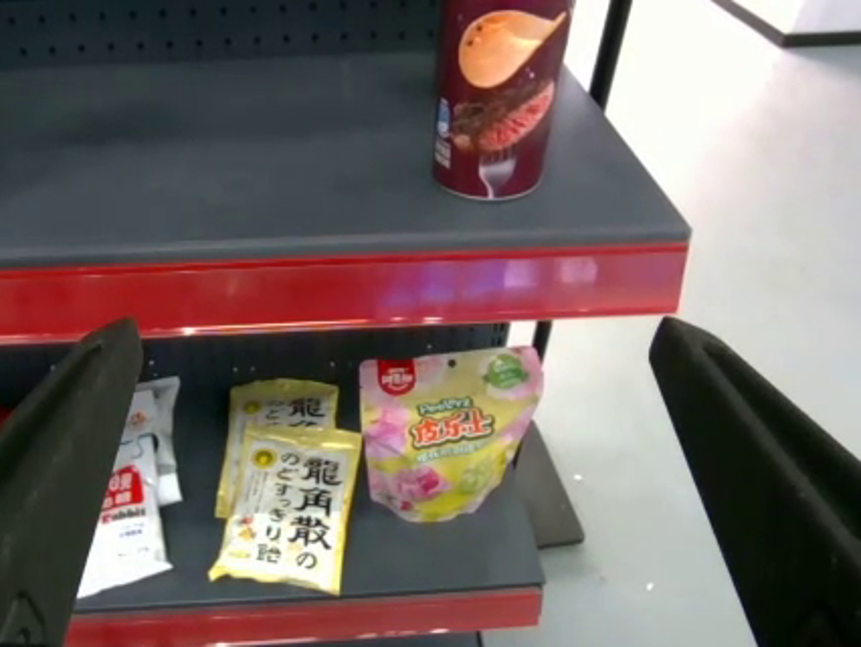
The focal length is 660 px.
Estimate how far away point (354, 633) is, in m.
0.704
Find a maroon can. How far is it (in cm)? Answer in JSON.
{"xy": [502, 43], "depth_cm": 32.6}
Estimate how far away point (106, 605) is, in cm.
66.1
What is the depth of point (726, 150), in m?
2.361
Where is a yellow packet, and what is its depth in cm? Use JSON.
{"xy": [288, 524], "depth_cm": 71.0}
